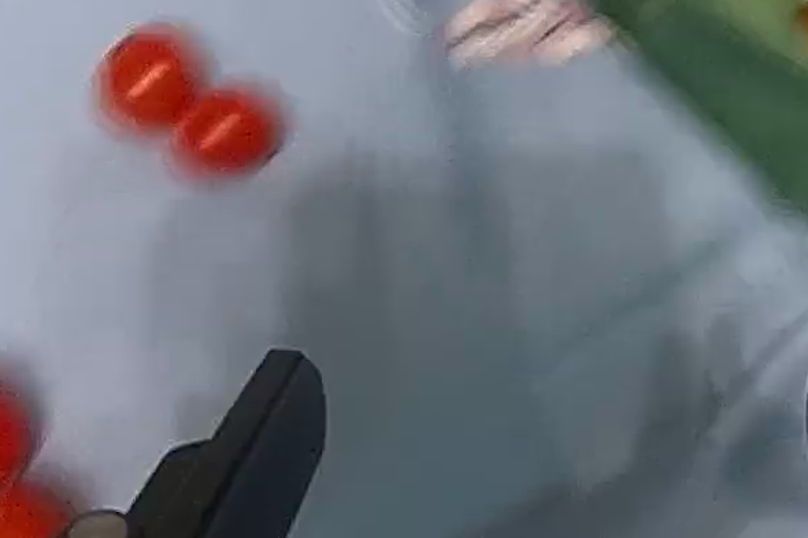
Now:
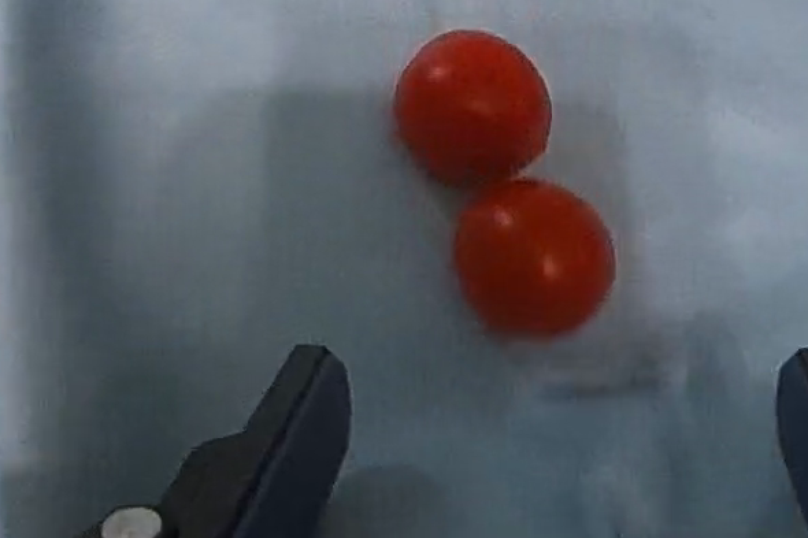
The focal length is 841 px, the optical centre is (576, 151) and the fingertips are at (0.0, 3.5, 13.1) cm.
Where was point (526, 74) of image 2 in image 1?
[2, 391]
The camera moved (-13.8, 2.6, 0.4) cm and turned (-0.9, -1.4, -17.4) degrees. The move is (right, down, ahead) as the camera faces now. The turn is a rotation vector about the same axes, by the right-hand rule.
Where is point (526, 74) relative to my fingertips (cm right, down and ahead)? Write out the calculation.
In image 1: (2, 391)
Lens distortion: too large to triangulate
Depth by eye ≈ 15.6 cm
Right of the camera = (x − centre x) × depth ÷ focal length = (526 − 576) × 15.6 ÷ 841 = -0.9 cm
Down from the camera = (y − centre y) × depth ÷ focal length = (74 − 151) × 15.6 ÷ 841 = -1.4 cm
From the fingertips = (right, down, depth) − fingertips = (-0.9, -1.4, 15.6) − (0.0, 3.5, 13.1) = (-0.9, -4.9, 2.5) cm
Between the fingers? no
